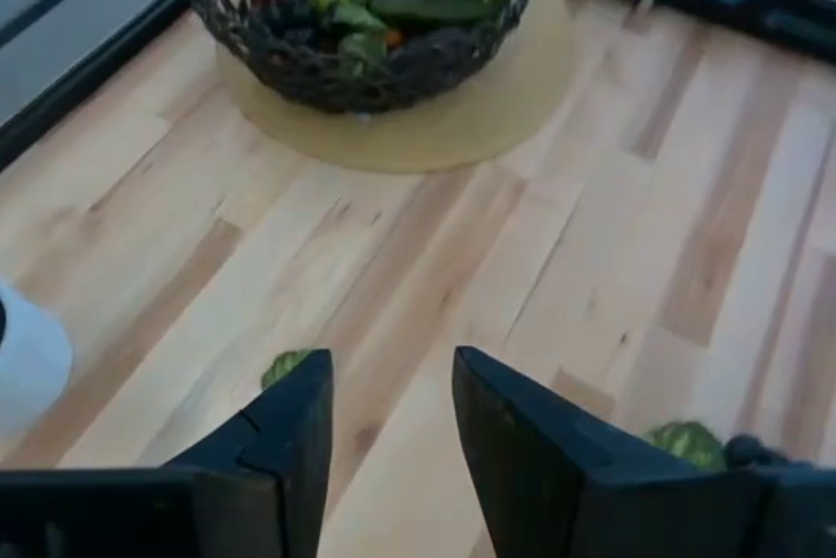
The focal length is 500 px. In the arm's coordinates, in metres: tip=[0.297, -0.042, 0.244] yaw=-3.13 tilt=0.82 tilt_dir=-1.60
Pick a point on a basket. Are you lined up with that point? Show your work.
Basket: at (424, 68)
Spot straight below the gripper: (345, 483)
Error right in the image ≈ 0.058 m
Error up in the image ≈ 0.294 m
Image right, in the arm's axes = (cos(yaw), sin(yaw)) = (cos(-3.13), sin(-3.13)) = (-1.000, -0.012)
Image up, in the arm's axes = (-sin(yaw), cos(yaw)) = (0.012, -1.000)
Move = error right × image right + error up × image up = 0.058 × (-1.000, -0.012) + 0.294 × (0.012, -1.000) = (-0.054, -0.295) m
New position = tip + move = (0.297, -0.042) + (-0.054, -0.295) = (0.243, -0.337) m
Length of the move = √((-0.054)² + (-0.295)²) = 0.300 m
Lined up (within 0.02 m)? 0.300 ≥ 0.02, so no
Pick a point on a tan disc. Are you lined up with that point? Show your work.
Tan disc: at (459, 129)
Spot straight below the gripper: (345, 483)
Error right in the image ≈ 0.105 m
Error up in the image ≈ 0.307 m
Image right, in the arm's axes = (cos(yaw), sin(yaw)) = (cos(-3.13), sin(-3.13)) = (-1.000, -0.012)
Image up, in the arm's axes = (-sin(yaw), cos(yaw)) = (0.012, -1.000)
Move = error right × image right + error up × image up = 0.105 × (-1.000, -0.012) + 0.307 × (0.012, -1.000) = (-0.101, -0.308) m
New position = tip + move = (0.297, -0.042) + (-0.101, -0.308) = (0.196, -0.350) m
Length of the move = √((-0.101)² + (-0.308)²) = 0.324 m
Lined up (within 0.02 m)? 0.324 ≥ 0.02, so no
